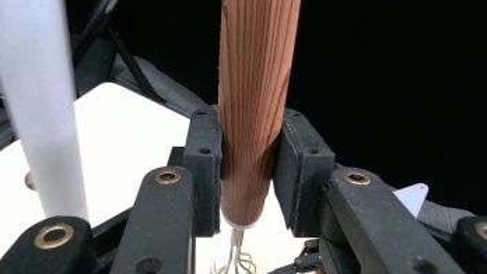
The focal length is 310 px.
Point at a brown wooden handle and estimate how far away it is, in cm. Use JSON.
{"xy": [259, 78], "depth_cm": 8.4}
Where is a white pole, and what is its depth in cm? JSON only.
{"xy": [35, 91], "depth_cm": 8.7}
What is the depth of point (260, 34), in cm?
7.8
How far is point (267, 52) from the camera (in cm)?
8.0
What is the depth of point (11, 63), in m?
0.081
